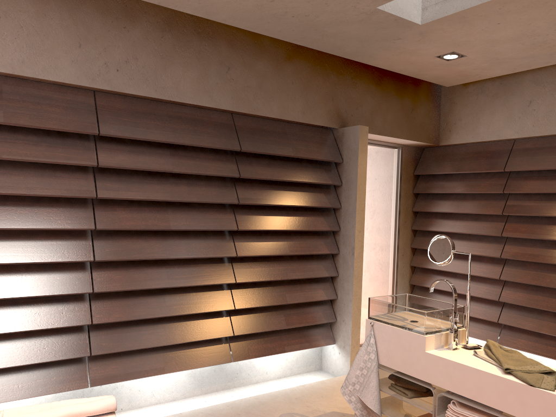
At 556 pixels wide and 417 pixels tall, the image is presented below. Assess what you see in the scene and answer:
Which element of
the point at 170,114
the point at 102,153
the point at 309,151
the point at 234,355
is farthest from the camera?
the point at 309,151

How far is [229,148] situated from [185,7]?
3.10 feet

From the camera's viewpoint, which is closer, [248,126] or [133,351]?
[133,351]

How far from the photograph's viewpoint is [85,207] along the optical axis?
9.53 feet

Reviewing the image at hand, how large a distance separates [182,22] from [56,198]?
1420 millimetres

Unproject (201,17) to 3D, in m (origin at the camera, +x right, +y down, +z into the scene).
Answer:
(-0.53, -1.31, 3.32)

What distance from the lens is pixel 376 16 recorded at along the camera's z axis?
2.92 metres

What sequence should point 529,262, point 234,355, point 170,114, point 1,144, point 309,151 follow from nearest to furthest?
point 1,144 → point 170,114 → point 234,355 → point 309,151 → point 529,262

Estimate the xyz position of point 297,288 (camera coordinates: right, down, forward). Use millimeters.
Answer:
(153, 633, 3830)

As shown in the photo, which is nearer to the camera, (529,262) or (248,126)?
(248,126)

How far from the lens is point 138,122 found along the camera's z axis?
3062 mm

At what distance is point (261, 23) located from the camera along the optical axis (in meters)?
3.11

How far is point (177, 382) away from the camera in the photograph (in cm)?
339

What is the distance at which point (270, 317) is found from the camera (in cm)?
368

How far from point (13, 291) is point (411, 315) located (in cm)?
217

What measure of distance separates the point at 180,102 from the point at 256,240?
1.13 m

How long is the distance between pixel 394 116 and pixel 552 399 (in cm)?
298

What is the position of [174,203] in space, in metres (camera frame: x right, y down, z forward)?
(-0.70, -0.03, 3.25)

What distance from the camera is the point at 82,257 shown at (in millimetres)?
2844

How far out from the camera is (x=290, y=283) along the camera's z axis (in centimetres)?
382

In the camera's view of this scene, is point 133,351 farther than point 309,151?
No

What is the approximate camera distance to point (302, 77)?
12.6 ft

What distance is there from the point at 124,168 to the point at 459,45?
2432 mm
